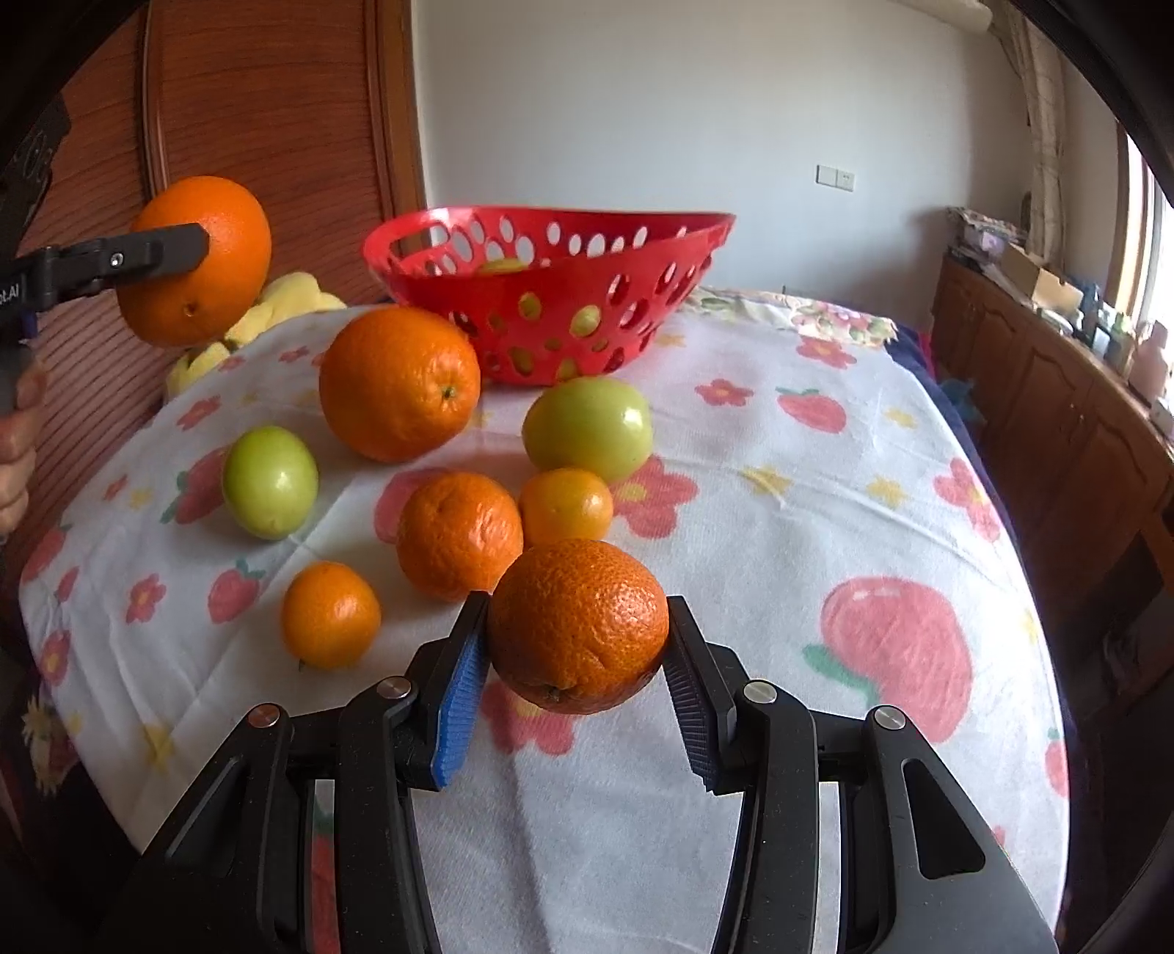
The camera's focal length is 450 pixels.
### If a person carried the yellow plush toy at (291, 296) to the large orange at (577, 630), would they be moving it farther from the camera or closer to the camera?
closer

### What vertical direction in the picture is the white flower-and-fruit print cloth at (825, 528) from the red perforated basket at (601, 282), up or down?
down

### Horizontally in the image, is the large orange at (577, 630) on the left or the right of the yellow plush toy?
right

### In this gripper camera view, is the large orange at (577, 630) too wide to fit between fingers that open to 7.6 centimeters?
No

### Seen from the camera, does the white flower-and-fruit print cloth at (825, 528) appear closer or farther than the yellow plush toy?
closer

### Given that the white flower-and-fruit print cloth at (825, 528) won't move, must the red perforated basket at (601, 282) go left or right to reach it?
right

